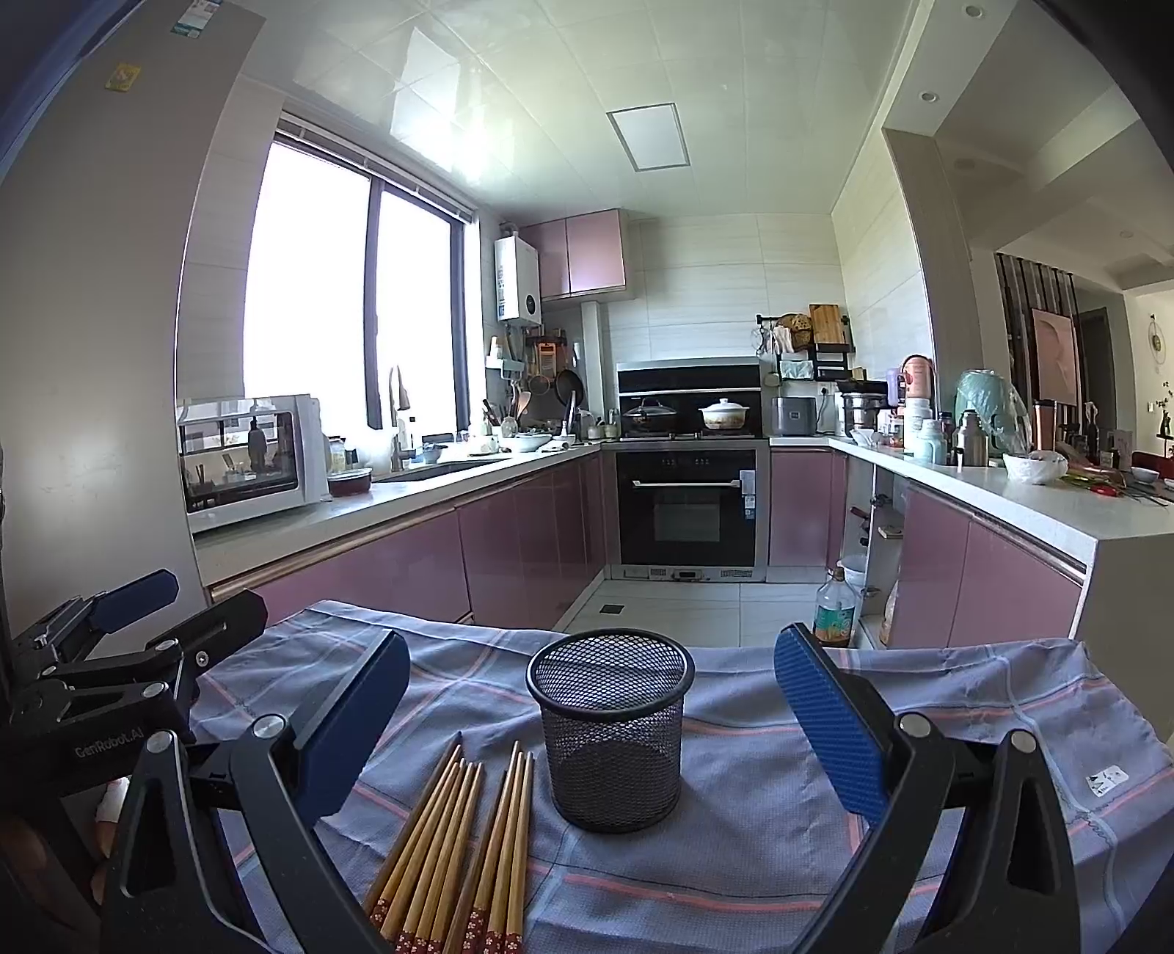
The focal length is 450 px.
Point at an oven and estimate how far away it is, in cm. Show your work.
Position in the image: (687, 507)
Edges: (612, 510), (766, 510)
Size in the image = 766 - 612 = 154 px
Real size ≈ 84.2 cm
Depth = focal length * real size / size in the image = 450 * 84.2 / 154 = 246.0 cm
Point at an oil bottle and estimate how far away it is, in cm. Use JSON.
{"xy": [833, 610], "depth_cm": 152.8}
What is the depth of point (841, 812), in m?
0.188
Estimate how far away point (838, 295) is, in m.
2.324
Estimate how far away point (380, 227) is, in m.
1.620
